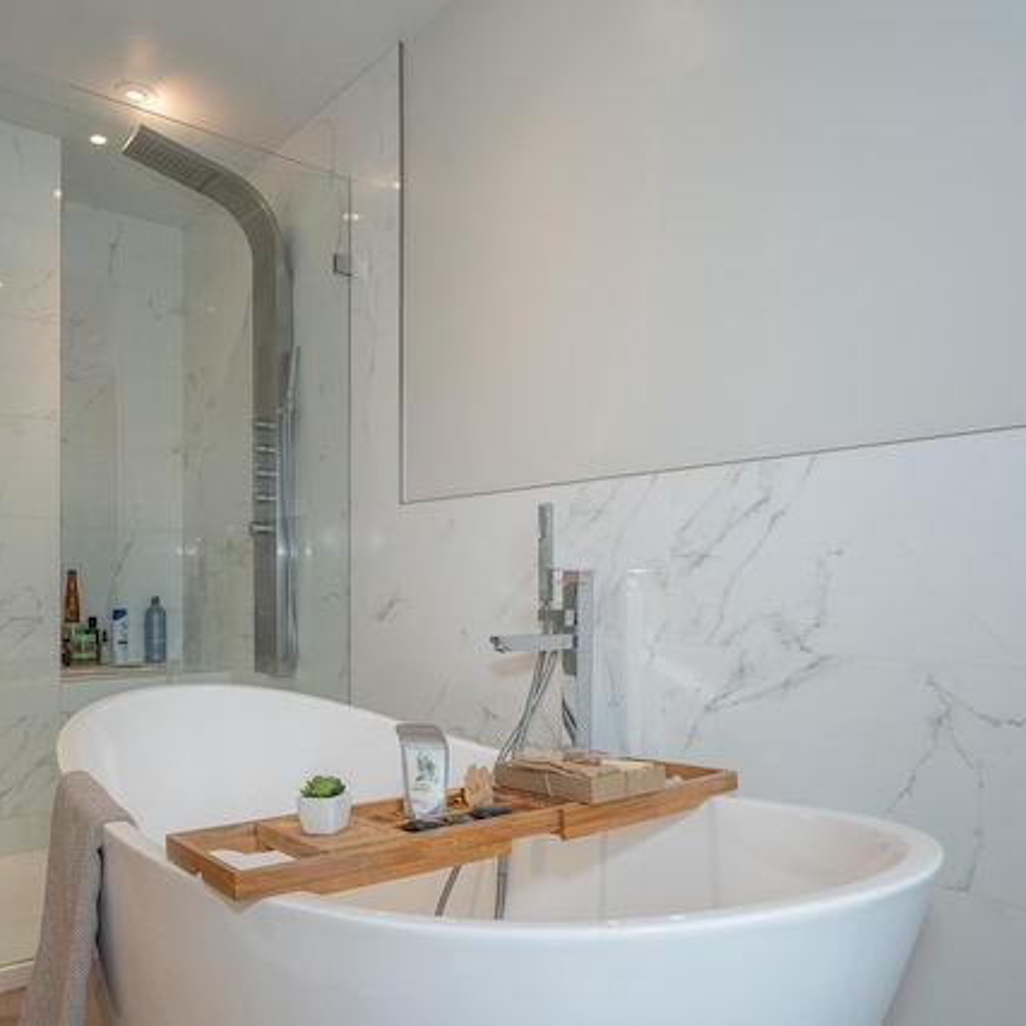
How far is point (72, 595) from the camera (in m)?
2.40
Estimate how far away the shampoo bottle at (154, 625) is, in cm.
255.5
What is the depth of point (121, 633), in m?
2.54
